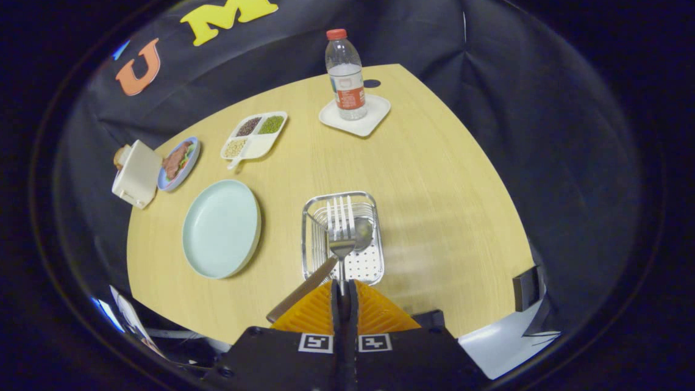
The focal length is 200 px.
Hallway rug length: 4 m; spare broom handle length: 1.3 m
1. In terms of depth, which comes first from the camera: the divided tray located at <255, 135> or the counter located at <442, 204>?
The counter
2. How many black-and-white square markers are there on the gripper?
Two markers.
3. What depth does the camera see the white coaster located at <377, 118> at? No need to be exact.
About 377 millimeters
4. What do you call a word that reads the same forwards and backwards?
A palindrome.
5. So how far away from us is the pale blue plate located at <221, 228> in this picture? No need to be exact.
About 314 millimeters
6. Checking: how far is the counter located at <442, 204> from the pale blue plate located at <221, 228>? No need to be exact.
About 391 millimeters
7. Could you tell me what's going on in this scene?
A gripper with orange fingers is holding a fork over a metal basket on a light wooden table. Around it are an empty round plate, a plate of food, a sectioned dish of beans, a toaster and a bottle. Dark fabric hangs behind the table, with colourful letters on it.
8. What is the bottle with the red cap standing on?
The bottle is standing on a white, square-shaped dish.
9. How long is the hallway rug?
The hallway rug is 4 m long.
